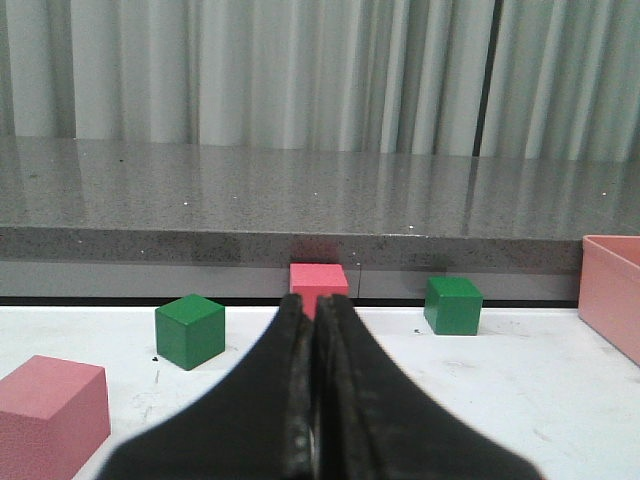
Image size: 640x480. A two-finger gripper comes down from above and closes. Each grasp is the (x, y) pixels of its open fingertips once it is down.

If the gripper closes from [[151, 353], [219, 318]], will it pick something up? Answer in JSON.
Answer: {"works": true}

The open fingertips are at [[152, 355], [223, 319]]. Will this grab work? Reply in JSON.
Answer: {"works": true}

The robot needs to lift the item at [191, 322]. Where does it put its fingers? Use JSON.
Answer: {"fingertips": [[148, 333], [232, 337]]}

